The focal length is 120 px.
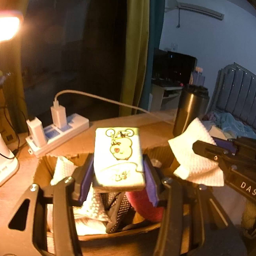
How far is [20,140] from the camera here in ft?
0.81

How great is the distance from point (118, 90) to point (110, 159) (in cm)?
86.7

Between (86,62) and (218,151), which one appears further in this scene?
(86,62)

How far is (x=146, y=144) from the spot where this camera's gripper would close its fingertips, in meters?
0.20

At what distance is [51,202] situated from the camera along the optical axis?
0.196 ft

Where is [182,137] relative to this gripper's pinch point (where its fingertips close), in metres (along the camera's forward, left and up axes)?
(0.032, -0.092, 0.020)

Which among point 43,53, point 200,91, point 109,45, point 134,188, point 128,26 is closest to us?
point 134,188

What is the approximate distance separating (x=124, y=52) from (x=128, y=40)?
92mm

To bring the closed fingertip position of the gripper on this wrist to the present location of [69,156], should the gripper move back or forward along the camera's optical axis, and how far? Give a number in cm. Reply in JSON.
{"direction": "forward", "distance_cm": 4.1}

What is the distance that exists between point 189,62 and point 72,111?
1.55 metres

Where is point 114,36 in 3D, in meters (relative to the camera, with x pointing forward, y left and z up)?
(0.675, 0.079, 0.659)

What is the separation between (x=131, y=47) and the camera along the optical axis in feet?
2.20

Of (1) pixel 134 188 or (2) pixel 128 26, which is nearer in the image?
(1) pixel 134 188

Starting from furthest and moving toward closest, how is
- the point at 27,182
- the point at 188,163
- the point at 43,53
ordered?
the point at 43,53 > the point at 27,182 > the point at 188,163

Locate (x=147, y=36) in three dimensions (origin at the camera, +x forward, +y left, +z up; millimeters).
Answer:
(702, -161, 683)

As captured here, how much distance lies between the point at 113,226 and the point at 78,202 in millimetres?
92

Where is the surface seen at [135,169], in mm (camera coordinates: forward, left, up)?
(98, -7, -36)

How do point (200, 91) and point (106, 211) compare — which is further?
point (200, 91)

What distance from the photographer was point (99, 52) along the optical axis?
0.66m

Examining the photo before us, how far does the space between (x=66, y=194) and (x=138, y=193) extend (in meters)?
0.12

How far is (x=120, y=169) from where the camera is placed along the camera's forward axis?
0.10 meters

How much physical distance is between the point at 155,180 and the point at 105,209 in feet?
0.37

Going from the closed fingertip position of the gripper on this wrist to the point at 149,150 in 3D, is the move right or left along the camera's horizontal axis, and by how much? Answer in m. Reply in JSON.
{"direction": "right", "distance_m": 0.051}

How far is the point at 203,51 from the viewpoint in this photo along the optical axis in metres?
1.30

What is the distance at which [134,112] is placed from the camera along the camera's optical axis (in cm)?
99.1

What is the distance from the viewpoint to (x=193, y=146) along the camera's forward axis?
5.55 inches

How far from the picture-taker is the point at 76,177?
0.08 m
